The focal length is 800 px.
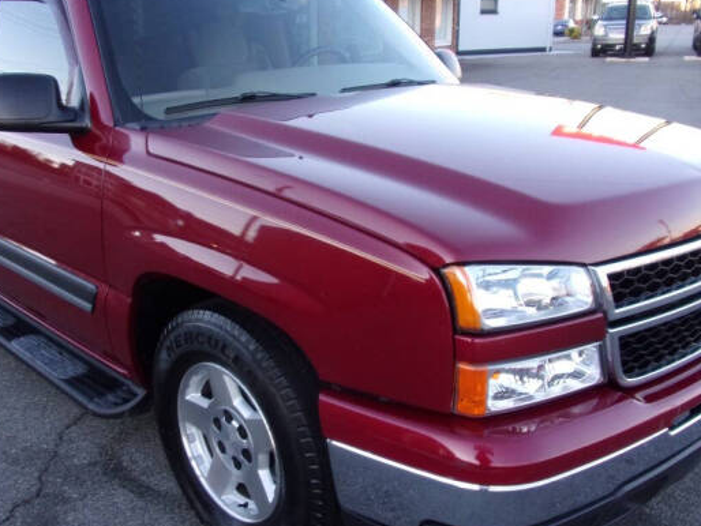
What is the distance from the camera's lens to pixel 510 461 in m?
1.81

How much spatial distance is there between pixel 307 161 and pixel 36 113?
39.2 inches

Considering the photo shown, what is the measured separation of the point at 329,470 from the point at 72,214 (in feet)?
4.62

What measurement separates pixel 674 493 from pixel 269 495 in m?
1.53

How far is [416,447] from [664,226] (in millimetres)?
864

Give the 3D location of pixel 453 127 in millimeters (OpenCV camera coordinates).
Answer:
(325, -433, 2633)

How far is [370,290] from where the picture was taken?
75.2 inches

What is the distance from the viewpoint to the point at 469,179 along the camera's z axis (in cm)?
214

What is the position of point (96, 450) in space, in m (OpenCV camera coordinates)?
(-1.07, 0.79, 3.28)

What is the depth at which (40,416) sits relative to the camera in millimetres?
3563

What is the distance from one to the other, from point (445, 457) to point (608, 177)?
0.91 m

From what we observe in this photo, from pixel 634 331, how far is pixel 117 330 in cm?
172

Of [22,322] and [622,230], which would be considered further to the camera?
[22,322]

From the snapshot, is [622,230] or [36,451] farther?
[36,451]

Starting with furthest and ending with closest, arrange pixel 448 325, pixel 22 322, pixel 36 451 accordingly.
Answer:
pixel 22 322 → pixel 36 451 → pixel 448 325

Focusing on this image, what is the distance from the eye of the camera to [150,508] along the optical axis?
288 centimetres

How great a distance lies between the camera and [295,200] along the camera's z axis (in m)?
2.11

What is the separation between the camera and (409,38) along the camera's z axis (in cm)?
390

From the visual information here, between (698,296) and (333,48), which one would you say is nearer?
(698,296)

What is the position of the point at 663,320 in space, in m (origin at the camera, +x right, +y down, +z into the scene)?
(0.78, 0.15, 2.10)

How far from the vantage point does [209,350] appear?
2.36m

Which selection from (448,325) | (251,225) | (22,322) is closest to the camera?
(448,325)

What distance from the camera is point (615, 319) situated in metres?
1.98
